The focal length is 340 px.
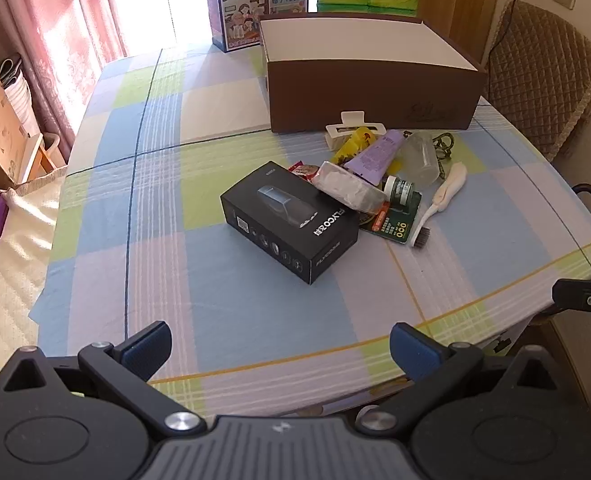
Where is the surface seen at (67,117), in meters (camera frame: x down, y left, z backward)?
(-0.666, 1.208, -1.403)

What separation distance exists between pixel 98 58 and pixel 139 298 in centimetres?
159.5

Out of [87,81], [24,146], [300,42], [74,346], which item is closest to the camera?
[74,346]

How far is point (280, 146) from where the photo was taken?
47.9 centimetres

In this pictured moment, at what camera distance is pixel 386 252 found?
36.5 cm

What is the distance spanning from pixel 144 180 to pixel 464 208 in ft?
1.458

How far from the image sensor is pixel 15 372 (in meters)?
0.063

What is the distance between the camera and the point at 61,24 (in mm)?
1054

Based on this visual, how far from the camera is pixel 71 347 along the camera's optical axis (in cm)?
28.7

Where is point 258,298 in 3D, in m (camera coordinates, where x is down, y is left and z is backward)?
(0.058, 0.037, -0.331)

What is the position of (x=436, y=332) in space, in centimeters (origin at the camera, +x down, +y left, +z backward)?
(9.2, -14.1, -30.5)

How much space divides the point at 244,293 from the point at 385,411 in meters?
0.280

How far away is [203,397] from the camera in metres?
0.268

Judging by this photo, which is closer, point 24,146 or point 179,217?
point 179,217

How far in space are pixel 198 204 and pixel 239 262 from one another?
107 millimetres

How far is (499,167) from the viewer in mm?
461

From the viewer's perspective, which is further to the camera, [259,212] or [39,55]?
[39,55]

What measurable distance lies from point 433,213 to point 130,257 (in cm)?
37.0

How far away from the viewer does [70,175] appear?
451 mm

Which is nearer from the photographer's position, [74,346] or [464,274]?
[74,346]

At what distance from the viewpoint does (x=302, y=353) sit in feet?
0.971

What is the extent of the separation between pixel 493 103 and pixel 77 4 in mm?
1816

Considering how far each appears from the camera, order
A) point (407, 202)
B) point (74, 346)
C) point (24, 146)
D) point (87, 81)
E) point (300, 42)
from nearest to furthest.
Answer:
point (74, 346), point (407, 202), point (300, 42), point (24, 146), point (87, 81)
